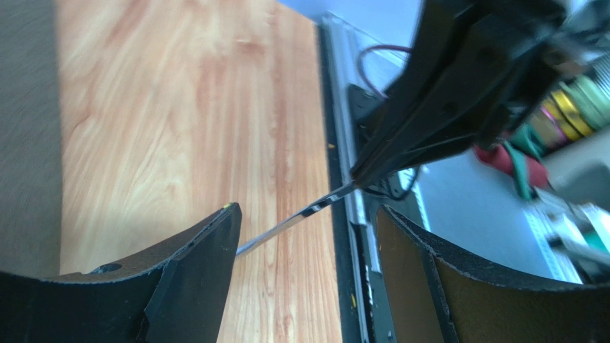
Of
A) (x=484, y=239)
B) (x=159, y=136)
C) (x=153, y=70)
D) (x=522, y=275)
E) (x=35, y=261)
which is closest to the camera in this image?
(x=522, y=275)

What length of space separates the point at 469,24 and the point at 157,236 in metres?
0.246

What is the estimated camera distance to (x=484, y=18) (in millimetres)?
128

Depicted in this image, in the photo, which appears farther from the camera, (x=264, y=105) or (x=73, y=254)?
(x=264, y=105)

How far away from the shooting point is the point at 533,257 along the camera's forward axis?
56.9 centimetres

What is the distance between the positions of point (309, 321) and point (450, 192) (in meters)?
0.355

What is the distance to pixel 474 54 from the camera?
132 millimetres

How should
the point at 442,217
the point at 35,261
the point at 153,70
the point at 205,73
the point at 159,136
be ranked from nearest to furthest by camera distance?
the point at 35,261 < the point at 159,136 < the point at 153,70 < the point at 205,73 < the point at 442,217

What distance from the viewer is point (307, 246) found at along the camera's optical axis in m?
0.313

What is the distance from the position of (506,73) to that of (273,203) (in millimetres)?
234

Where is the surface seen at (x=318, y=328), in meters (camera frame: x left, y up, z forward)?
(-0.008, -0.138, 0.276)

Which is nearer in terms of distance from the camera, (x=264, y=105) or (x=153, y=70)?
(x=153, y=70)

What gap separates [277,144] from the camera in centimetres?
36.2

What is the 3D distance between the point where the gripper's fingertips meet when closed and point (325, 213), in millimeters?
203

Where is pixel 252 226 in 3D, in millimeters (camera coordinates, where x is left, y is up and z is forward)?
(53, -48, 291)

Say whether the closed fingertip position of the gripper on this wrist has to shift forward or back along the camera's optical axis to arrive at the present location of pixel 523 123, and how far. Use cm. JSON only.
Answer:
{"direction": "forward", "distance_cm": 2.4}

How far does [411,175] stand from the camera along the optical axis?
475 mm

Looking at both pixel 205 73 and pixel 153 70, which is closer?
pixel 153 70

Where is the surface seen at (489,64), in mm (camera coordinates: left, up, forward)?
(-76, 46, 129)

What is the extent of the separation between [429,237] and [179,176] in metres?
0.233

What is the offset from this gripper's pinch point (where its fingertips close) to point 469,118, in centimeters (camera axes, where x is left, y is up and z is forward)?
(-9.3, 5.1, 2.9)

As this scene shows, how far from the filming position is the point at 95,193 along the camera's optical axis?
0.231 meters

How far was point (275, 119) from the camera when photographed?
38.0cm

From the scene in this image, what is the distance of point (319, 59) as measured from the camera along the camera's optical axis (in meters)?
0.511

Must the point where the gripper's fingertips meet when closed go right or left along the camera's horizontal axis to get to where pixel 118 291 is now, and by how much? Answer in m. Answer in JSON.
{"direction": "left", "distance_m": 0.034}

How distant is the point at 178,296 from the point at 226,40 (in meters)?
0.390

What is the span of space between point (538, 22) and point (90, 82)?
12.76 inches
